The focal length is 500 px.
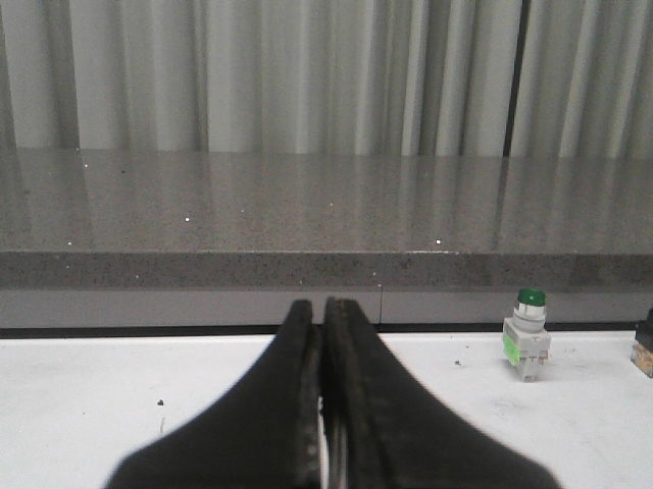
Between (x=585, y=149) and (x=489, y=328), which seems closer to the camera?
(x=489, y=328)

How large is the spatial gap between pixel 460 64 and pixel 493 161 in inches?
8.67

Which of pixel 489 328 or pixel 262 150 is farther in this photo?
pixel 262 150

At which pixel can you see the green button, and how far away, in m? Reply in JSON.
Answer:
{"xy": [528, 347], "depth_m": 0.455}

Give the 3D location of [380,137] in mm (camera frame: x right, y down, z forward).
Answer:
(120, -193, 1135)

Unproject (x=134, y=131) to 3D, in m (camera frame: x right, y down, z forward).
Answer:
(-0.423, -0.197, 1.101)

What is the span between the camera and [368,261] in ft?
1.708

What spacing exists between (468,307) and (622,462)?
212 mm

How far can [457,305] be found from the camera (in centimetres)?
55.6

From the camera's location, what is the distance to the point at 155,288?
519 millimetres

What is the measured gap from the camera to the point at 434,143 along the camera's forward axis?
3.762 feet

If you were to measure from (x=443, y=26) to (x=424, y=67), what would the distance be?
9.0cm

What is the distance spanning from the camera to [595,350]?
52.5 centimetres

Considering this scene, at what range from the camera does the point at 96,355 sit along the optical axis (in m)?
0.493

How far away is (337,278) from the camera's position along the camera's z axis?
525 millimetres

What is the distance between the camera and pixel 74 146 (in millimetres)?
1090

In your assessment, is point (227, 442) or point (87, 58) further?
point (87, 58)

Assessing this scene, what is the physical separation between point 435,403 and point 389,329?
0.494 m
